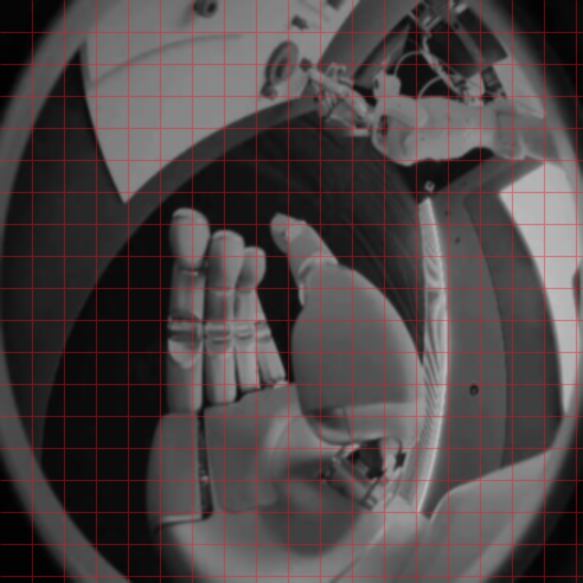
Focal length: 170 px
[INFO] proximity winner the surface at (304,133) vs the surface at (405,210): The surface at (304,133)
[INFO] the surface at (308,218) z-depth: 87.9 centimetres
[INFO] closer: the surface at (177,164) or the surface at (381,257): The surface at (177,164)
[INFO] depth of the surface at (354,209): 113.9 centimetres
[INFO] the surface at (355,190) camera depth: 122.0 centimetres
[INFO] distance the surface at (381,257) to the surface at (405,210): 116.0 centimetres
